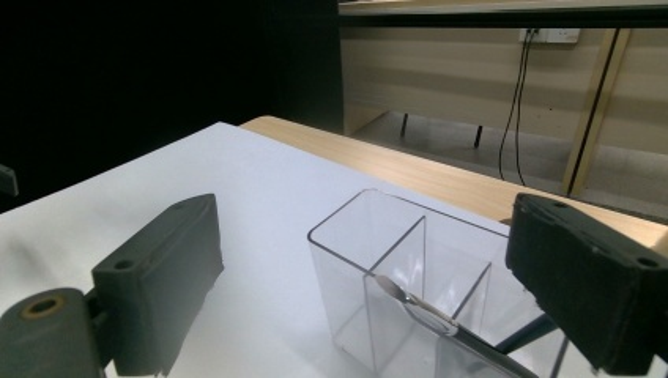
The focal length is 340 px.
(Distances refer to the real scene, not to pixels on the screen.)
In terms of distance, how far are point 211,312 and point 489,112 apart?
142.0cm

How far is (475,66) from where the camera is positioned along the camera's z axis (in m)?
1.36

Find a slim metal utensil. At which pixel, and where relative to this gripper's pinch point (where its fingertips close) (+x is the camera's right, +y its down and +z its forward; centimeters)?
(429, 312), offset (3.5, 5.1, 4.5)

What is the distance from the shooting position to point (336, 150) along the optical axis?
54.6cm

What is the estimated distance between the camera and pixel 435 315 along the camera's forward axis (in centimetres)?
15.6

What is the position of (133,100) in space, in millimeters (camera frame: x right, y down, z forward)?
(-706, -312, 1200)

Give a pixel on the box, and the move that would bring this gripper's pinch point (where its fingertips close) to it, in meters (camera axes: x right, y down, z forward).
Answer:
(410, 276), offset (0.039, 0.048, 0.098)

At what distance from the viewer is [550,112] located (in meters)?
1.26

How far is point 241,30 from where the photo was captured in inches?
59.22

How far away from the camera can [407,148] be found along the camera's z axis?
1859 mm

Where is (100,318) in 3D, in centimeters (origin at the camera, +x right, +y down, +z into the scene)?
(-4.1, 2.3, 5.9)

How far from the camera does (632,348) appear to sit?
0.06 metres

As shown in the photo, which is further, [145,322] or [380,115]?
[380,115]

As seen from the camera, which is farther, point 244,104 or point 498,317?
point 244,104

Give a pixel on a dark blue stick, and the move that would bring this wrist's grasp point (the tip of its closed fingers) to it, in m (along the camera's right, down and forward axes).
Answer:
(523,331), offset (0.082, 0.062, 0.050)

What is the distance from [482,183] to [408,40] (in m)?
1.26

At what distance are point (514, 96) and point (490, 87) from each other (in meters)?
0.10

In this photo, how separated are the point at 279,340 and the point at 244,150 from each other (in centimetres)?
34.9

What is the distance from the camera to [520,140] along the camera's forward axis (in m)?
1.67

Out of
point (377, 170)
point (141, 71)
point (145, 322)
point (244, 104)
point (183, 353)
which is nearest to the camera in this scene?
point (145, 322)
